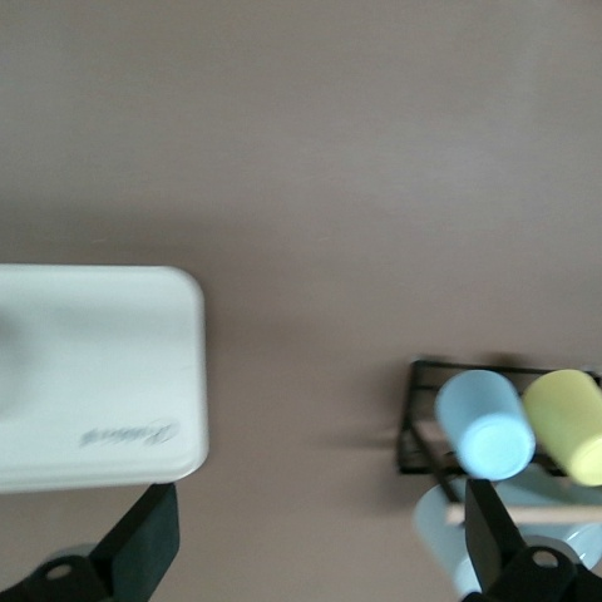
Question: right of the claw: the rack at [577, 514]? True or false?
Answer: true

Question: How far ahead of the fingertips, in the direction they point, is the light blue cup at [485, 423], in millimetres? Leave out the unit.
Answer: 212

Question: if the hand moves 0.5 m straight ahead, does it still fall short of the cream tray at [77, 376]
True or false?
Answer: false

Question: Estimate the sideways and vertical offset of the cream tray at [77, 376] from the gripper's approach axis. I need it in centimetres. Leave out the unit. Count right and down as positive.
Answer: -25.6, 3.1

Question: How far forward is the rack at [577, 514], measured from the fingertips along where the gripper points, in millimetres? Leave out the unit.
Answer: 208

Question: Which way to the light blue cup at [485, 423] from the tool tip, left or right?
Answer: right

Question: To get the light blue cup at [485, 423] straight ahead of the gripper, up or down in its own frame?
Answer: down

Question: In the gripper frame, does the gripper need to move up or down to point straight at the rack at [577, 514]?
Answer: down

